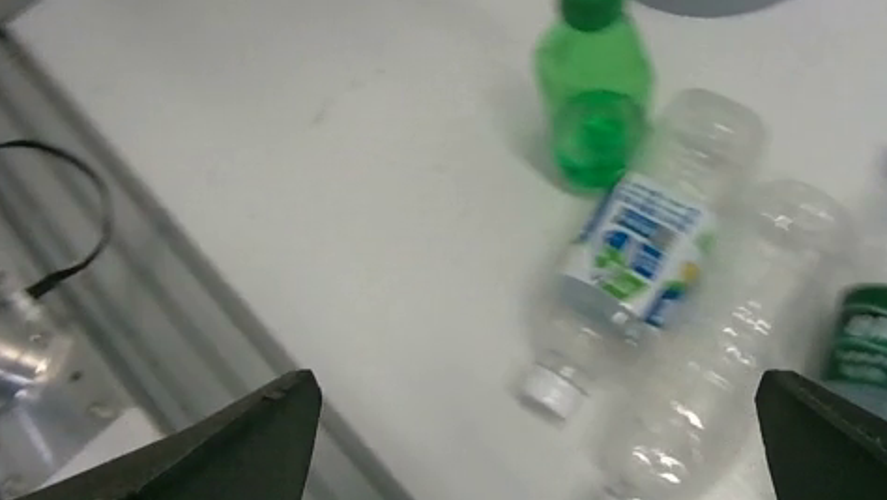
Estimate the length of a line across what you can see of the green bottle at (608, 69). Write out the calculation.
True span ≈ 6.2 cm
Edge pixels: (538, 83), (650, 61)
Span in pixels = √((650 - 538)² + (83 - 61)²) = 114 px
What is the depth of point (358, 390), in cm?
42.6
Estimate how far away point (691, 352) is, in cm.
36.7
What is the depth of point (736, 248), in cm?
41.5
